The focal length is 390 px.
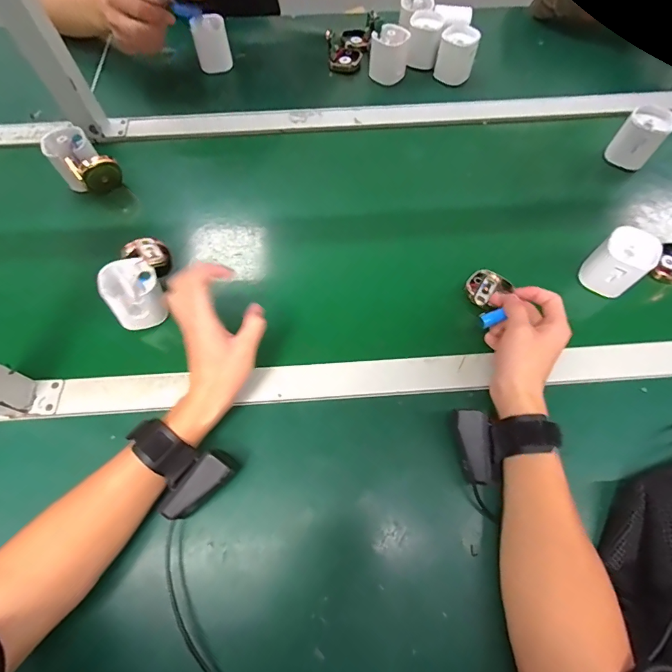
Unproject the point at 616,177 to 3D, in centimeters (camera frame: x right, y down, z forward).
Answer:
(45.1, -25.4, 62.4)

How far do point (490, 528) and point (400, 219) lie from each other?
38.4 centimetres

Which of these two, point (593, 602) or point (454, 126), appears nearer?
point (593, 602)

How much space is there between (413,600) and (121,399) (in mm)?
356

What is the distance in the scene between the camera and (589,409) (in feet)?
1.40

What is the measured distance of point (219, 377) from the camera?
368 millimetres

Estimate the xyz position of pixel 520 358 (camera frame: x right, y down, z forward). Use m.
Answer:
(0.178, 0.021, 0.373)

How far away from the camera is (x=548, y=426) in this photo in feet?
1.15

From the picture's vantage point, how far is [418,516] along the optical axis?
0.38 m

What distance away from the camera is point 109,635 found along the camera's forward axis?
33.3 cm

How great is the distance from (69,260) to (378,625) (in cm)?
55.9

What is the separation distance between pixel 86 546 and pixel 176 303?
0.22 m

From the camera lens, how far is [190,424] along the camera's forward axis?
361 mm

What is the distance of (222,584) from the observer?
0.36 metres

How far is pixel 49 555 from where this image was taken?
0.31 meters

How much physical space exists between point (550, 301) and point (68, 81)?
2.283 feet

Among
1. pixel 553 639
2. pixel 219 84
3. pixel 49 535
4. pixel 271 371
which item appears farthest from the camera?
pixel 219 84

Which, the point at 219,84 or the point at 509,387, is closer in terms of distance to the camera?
the point at 509,387

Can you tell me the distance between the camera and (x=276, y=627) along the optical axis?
1.125ft

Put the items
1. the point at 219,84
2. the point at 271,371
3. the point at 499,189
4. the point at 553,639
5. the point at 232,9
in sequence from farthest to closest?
the point at 232,9 > the point at 219,84 > the point at 499,189 > the point at 271,371 > the point at 553,639

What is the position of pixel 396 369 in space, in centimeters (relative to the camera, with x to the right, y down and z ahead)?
(6.9, 3.9, 44.5)

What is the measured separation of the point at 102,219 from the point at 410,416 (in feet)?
1.65

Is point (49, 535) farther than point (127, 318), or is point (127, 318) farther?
point (127, 318)
